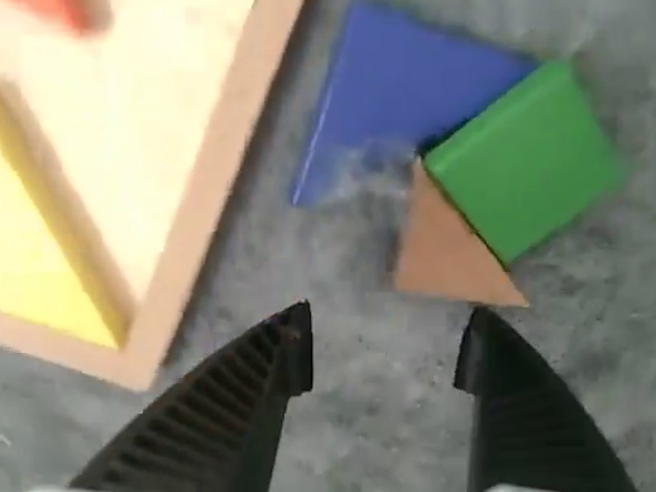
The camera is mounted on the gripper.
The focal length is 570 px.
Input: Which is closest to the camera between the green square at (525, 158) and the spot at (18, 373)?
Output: the green square at (525, 158)
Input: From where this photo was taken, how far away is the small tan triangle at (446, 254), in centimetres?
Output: 13.7 centimetres
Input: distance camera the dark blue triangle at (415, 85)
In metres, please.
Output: 0.124 metres
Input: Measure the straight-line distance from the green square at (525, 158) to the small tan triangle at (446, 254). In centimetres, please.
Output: 2.9 centimetres
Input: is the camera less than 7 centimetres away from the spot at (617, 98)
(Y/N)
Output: N
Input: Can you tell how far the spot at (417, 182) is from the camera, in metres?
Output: 0.130 metres
